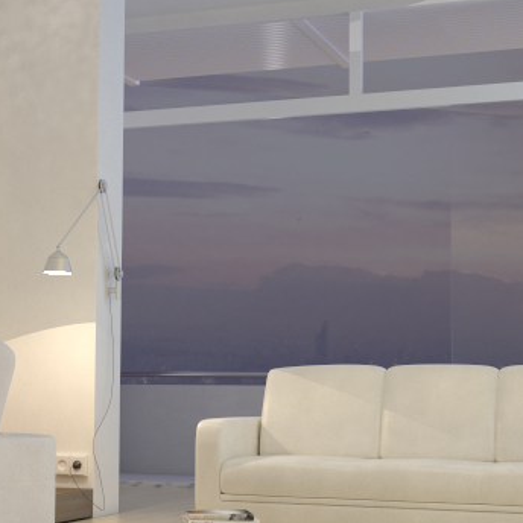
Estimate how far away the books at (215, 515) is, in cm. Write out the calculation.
Edge pixels: (185, 514), (253, 515)
Physical size ≈ 30.9 cm
Size in the image = √((253 − 185)² + (515 − 514)²) = 68 px
Focal length ≈ 1350 px
Depth = focal length × physical size / size in the image = 1350 × 30.9 / 68 = 613.5 cm
